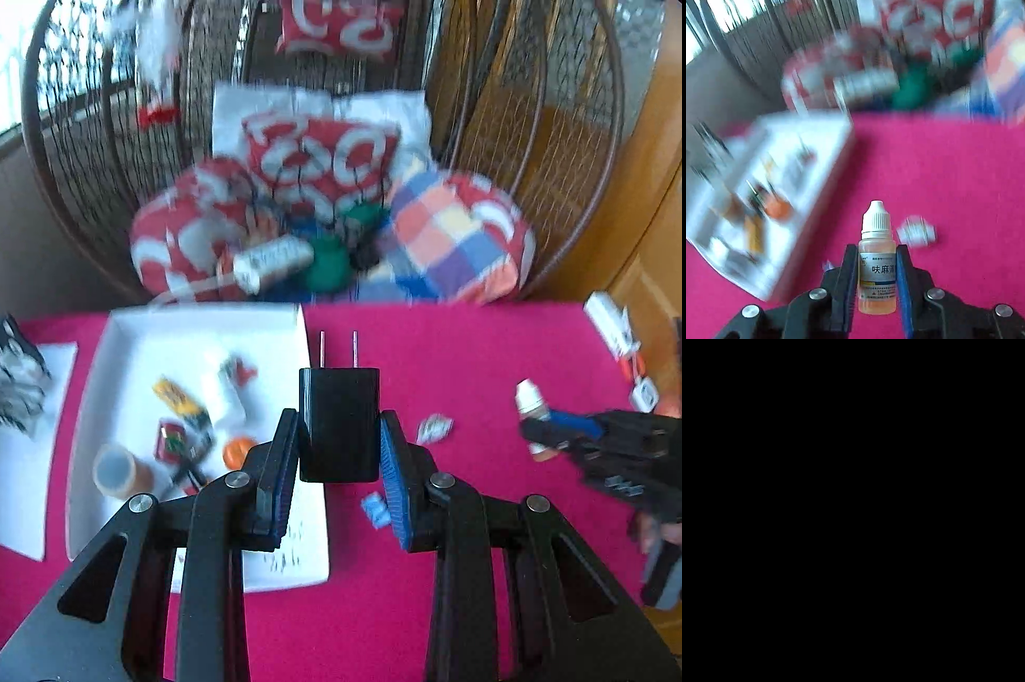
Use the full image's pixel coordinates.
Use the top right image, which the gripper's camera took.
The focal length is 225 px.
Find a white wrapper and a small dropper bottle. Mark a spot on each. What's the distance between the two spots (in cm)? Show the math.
White wrapper: at (917, 232), depth ≈ 24.3 cm
Small dropper bottle: at (876, 259), depth ≈ 10.6 cm
Gap across the image ≈ 4.6 cm
Depth gap = 24.3 - 10.6 = 13.7 cm
Straight-line distance = √(gap across the image² + depth gap²) = √(4.6² + 13.7²) = 14.5 cm
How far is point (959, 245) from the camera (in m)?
0.234
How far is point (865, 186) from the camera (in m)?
0.315
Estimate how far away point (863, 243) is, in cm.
11.4
